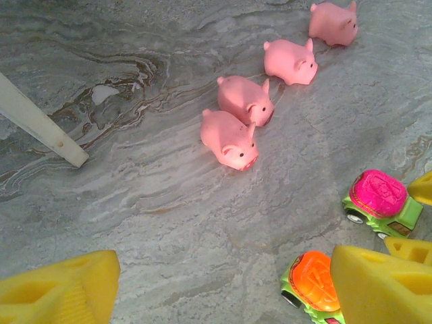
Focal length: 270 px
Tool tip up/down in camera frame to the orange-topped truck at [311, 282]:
Down.
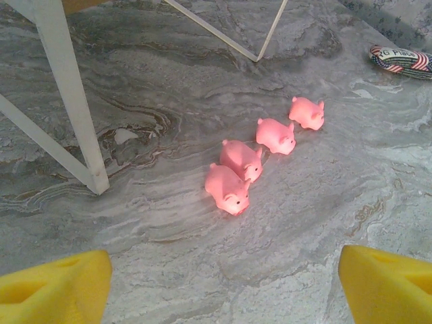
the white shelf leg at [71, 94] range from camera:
13.1 centimetres.
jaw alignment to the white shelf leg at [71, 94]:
Left 7.6 centimetres, up 4.6 centimetres.
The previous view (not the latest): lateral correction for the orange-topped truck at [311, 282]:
Right.
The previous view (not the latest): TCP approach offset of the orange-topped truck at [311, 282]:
3.0 centimetres.
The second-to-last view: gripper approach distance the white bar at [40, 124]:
6.8 centimetres.
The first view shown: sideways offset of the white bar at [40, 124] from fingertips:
Left 9.9 centimetres.
